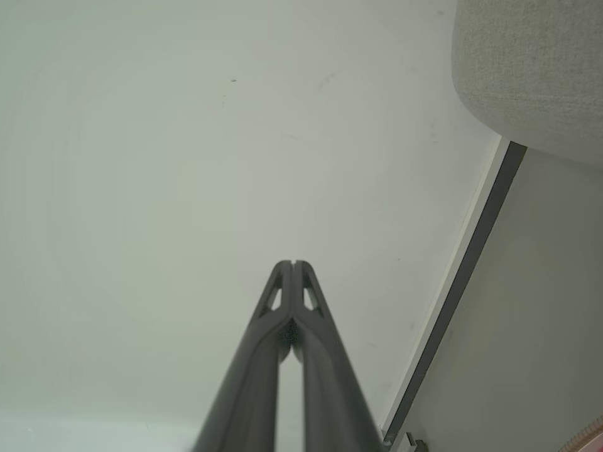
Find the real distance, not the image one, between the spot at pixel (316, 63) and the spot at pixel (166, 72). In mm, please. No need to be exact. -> I get 255 mm.
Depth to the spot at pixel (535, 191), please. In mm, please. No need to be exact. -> It's roughly 601 mm from the lens.
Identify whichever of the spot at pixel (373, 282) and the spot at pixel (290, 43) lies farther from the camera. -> The spot at pixel (373, 282) sits farther back.
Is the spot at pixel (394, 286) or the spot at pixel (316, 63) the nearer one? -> That would be the spot at pixel (316, 63).
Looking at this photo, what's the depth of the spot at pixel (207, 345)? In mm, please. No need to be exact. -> It's 793 mm away.
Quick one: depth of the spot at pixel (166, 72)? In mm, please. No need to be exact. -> Looks like 535 mm.
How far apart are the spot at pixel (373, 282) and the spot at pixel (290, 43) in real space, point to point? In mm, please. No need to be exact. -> 528 mm
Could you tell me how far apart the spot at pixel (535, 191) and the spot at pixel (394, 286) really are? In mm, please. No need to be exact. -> Close to 351 mm.
